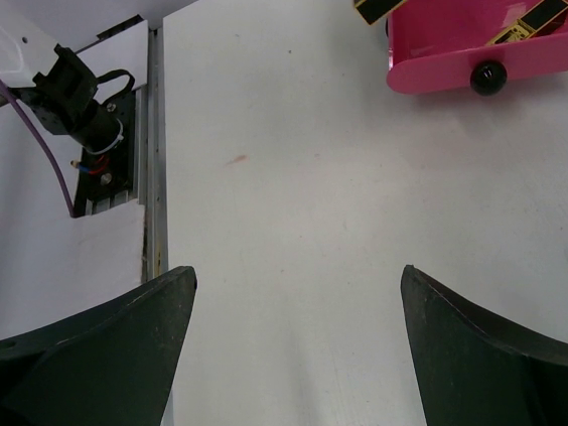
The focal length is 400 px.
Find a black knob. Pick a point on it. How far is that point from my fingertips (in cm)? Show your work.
Where the fingertips would meet: at (297, 277), depth ~ 14.9 cm
Black knob: at (487, 77), depth ~ 34.3 cm
Ahead = object depth - fingertip depth = 34.3 - 14.9 = 19.4 cm
Right of the fingertips ~ 15.8 cm
Down from the fingertips ~ -15.4 cm
Total distance = sqrt(ahead**2 + right**2 + down**2) = sqrt(19.4**2 + 15.8**2 + (-15.4)**2) = 29.4 cm
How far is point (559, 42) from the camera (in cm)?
32.6
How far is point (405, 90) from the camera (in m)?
0.396
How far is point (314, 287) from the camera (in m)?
0.387
